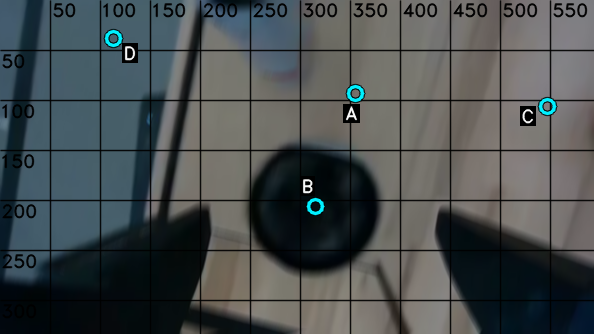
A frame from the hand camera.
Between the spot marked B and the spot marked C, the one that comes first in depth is the spot marked B.
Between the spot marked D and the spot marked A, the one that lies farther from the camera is the spot marked D.
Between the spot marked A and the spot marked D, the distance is 1.24 m.
